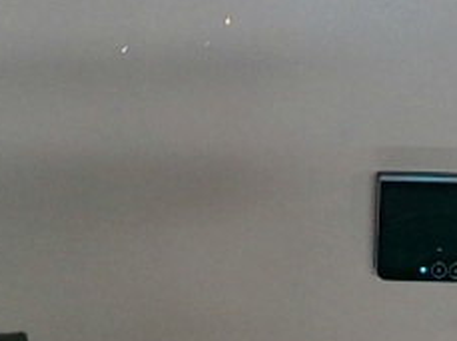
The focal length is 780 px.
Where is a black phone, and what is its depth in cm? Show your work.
Position in the image: (422, 208)
Opposite edges: (421, 280), (424, 173)
Size in the image = sqrt((424 - 421)^2 + (280 - 173)^2) = 107 px
Actual size ≈ 8.3 cm
Distance from the camera = focal length * actual size / size in the image = 780 * 8.3 / 107 = 60.5 cm
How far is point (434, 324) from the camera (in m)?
0.604
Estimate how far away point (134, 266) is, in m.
0.605
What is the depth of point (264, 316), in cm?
60.7
